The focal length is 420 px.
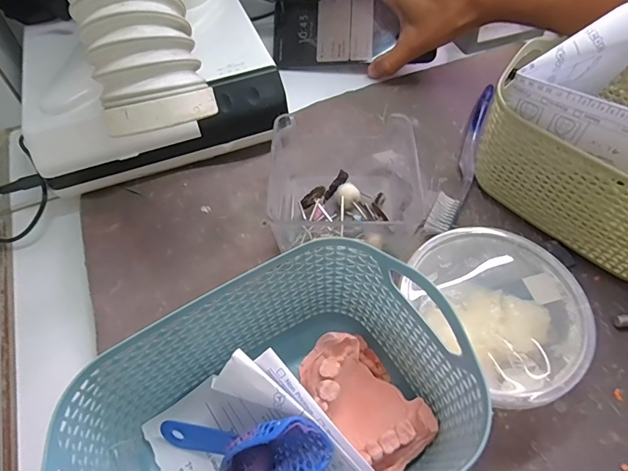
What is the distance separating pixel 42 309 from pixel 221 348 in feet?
0.494

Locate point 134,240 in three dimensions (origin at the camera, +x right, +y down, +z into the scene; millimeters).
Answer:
(-134, 3, 312)

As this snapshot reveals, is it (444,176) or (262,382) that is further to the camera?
(444,176)

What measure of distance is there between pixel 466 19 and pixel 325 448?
0.331m

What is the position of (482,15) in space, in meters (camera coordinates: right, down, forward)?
(0.133, -0.174, 0.333)

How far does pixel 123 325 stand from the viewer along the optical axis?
278mm

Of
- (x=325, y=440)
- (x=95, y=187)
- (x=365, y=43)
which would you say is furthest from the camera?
(x=365, y=43)

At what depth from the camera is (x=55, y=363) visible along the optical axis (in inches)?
10.77

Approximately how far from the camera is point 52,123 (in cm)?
30.1

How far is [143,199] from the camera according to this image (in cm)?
33.0

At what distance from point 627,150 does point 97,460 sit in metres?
0.318

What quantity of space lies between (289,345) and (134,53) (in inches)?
7.43

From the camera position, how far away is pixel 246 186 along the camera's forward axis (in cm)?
33.4

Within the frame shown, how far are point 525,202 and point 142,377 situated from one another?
0.887 feet

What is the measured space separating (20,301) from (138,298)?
0.290ft

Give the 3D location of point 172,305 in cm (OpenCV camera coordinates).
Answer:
(-9.8, 4.8, 28.8)

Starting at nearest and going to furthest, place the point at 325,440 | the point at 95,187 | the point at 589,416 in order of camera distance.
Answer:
the point at 325,440 → the point at 589,416 → the point at 95,187

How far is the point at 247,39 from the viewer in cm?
34.8

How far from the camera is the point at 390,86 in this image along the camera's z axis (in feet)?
1.347

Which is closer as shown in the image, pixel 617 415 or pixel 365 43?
pixel 617 415

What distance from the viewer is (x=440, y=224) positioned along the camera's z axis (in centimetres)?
30.6

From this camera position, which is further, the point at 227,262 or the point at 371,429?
the point at 227,262

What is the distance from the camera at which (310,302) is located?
260 mm
